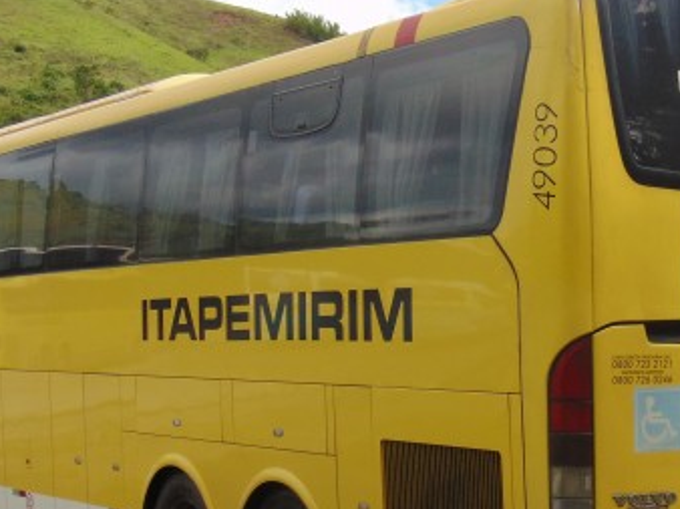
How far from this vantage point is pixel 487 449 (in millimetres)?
6726

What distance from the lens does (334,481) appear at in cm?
784

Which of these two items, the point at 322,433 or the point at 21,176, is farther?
the point at 21,176

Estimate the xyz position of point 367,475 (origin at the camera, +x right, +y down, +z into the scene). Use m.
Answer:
(0.14, 1.17, 7.58)

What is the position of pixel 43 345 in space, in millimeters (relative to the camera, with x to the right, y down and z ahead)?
(-2325, 710, 11337)

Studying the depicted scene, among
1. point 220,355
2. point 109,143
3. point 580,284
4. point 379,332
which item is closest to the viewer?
point 580,284

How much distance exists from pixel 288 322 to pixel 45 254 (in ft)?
12.0

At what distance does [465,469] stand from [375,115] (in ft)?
6.68

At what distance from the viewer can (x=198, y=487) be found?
9.22 m

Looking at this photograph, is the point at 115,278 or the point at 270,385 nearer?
the point at 270,385

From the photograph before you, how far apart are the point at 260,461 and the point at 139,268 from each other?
2009 mm

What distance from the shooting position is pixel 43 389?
11.4 metres

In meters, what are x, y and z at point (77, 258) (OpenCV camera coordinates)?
(-1.96, 0.03, 10.79)

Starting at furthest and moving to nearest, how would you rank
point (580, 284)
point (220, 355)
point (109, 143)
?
point (109, 143) → point (220, 355) → point (580, 284)

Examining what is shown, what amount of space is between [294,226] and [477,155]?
65.4 inches

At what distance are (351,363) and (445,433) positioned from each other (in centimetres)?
92

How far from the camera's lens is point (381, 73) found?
780 centimetres

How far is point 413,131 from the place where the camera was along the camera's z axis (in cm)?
746

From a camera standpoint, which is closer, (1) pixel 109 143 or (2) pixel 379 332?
(2) pixel 379 332

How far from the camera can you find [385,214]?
7.56 metres

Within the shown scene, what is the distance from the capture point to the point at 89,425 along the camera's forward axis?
35.0ft

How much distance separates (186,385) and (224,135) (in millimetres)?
1644

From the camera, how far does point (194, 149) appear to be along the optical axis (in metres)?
9.48
